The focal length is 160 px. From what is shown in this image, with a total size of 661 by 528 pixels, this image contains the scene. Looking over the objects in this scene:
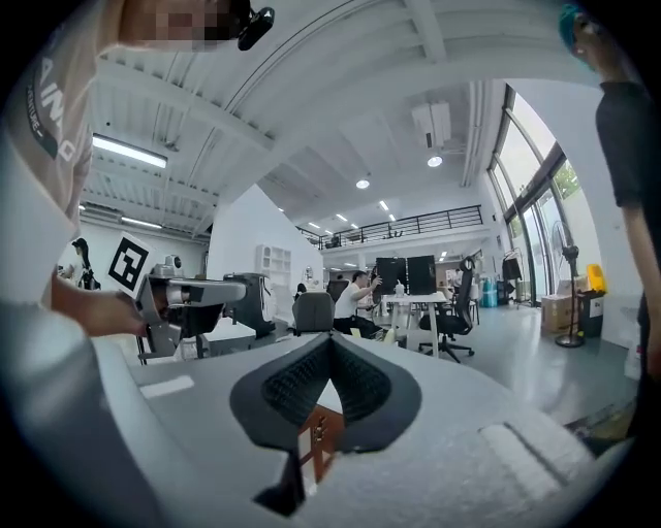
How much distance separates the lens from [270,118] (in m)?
1.211

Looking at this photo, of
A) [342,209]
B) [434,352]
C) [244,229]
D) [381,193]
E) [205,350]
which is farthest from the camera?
[342,209]

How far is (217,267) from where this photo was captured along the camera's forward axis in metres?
2.211

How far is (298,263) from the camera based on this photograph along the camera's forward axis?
4694 mm

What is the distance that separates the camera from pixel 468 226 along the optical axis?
14.072ft

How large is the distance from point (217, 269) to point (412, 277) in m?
2.889

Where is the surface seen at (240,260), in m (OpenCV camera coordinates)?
(-2.008, 0.063, 3.123)

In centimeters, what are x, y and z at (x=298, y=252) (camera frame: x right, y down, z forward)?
(-102.1, -16.9, 477.7)

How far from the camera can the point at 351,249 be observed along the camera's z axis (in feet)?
21.942

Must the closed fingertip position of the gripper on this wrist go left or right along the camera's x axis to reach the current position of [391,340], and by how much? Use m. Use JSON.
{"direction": "right", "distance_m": 0.293}

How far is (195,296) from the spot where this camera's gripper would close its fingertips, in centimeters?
16.6

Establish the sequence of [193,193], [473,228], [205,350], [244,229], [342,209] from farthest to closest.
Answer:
[342,209] → [473,228] → [244,229] → [193,193] → [205,350]

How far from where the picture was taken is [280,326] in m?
2.624

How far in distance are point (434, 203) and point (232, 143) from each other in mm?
6661

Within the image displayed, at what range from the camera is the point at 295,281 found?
4470 mm

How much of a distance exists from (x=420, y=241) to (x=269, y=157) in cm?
547.5

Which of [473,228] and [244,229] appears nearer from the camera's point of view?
[244,229]

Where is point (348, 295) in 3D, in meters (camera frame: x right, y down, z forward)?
(0.226, 0.511, 2.047)

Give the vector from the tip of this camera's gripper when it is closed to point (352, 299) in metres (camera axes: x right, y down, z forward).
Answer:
(0.283, 0.501, 1.887)

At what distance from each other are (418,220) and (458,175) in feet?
7.908

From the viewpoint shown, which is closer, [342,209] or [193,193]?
[193,193]

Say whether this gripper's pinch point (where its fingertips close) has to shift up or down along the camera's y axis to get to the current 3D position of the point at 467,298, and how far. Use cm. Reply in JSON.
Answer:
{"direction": "down", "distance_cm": 35.6}

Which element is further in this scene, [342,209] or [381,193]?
[342,209]

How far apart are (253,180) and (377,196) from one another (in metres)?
5.889

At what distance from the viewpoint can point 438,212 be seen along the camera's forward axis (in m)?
5.127

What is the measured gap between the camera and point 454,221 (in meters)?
4.793

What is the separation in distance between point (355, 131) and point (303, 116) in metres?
3.854
